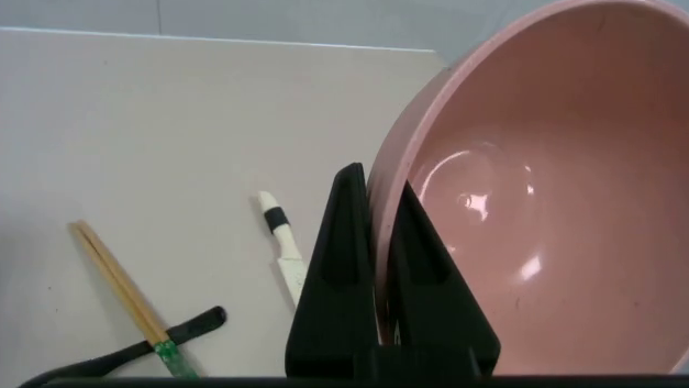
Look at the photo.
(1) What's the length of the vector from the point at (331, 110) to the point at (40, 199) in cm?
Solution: 41.7
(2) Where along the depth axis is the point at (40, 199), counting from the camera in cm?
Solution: 37.2
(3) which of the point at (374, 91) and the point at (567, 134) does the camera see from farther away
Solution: point at (374, 91)
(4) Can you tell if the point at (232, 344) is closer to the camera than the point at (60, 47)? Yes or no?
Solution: yes
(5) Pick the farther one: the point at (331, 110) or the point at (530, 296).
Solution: point at (331, 110)
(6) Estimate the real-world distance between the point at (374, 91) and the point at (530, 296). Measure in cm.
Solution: 61.3
